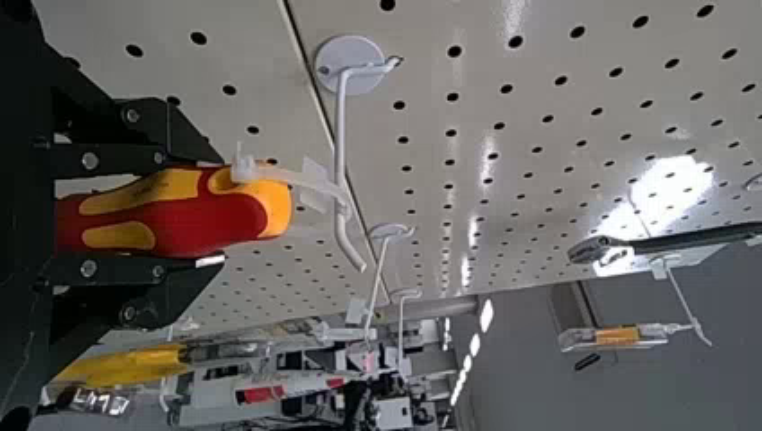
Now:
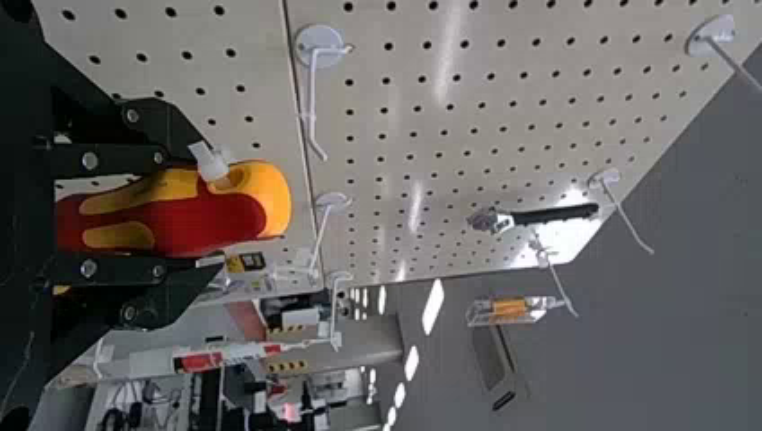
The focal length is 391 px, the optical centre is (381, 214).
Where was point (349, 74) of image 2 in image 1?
[398, 96]
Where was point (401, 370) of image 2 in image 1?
[476, 322]
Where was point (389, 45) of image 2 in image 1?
[455, 50]
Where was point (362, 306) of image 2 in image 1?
hidden
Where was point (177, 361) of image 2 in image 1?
[239, 394]
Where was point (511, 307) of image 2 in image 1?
[619, 336]
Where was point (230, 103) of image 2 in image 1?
[245, 147]
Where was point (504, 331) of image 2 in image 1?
[585, 285]
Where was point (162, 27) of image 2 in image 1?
[131, 72]
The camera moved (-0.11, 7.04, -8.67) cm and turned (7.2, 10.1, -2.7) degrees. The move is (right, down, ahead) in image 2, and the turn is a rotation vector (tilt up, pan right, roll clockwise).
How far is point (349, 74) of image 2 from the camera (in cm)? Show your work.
In image 1: (398, 96)
Lens distortion: small
Corrected for the turn = (398, 96) rotated by (-7.2, -10.1, 2.7) degrees = (334, 147)
Shift in y = 147 − 74 = 73 px
Pixels from centre = 147 − 214 = -67 px
Depth = (focal length × move down − pixels from centre × move ahead) / shift = (391 × 7.04 − (-67) × (-8.67)) / 73 = (2752.64 − 580.89) / 73 = 2171.75 / 73 = 29.8 cm
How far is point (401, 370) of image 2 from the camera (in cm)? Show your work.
In image 1: (476, 322)
Lens distortion: small
Corrected for the turn = (476, 322) rotated by (-7.2, -10.1, 2.7) degrees = (401, 376)
Shift in y = 376 − 370 = 6 px, too small to triangulate
Depth ≈ 617.1 cm
